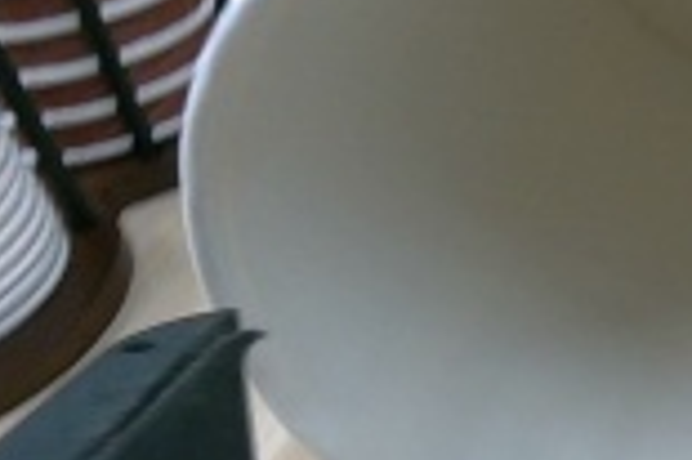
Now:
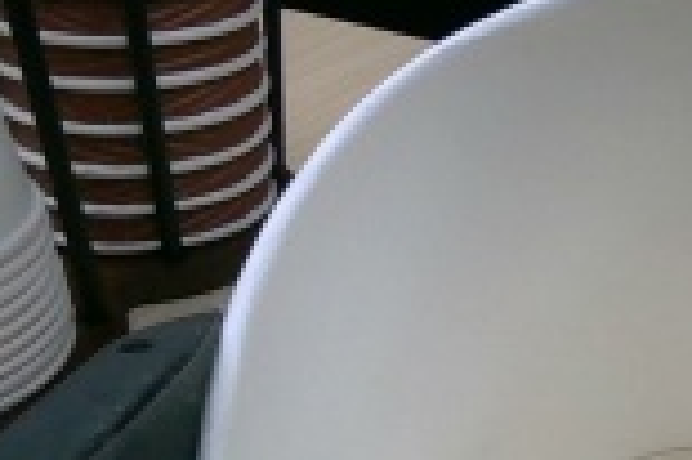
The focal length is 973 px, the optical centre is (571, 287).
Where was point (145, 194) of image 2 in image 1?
[101, 90]
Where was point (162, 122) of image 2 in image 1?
[100, 13]
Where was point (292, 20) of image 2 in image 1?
out of view
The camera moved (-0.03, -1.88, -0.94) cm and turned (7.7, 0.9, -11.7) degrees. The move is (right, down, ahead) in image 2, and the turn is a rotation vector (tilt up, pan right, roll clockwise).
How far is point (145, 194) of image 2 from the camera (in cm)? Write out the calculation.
Match in image 1: (101, 90)
Lens distortion: small
Without the rotation = (101, 90) rotated by (-7.7, -0.9, 11.7) degrees = (130, 131)
Shift in y = 131 - 194 = -63 px
Pixels from centre = 131 - 287 = -156 px
Depth = (focal length * move down - pixels from centre * move ahead) / shift = (973 * (-1.88) - (-156) * (-0.94)) / (-63) = (-1829.24 - 146.64) / (-63) = -1975.88 / (-63) = 31.4 cm
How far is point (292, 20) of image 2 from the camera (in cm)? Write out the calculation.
Match in image 1: out of view, so can't triangulate
Depth by eye ~ 55.5 cm
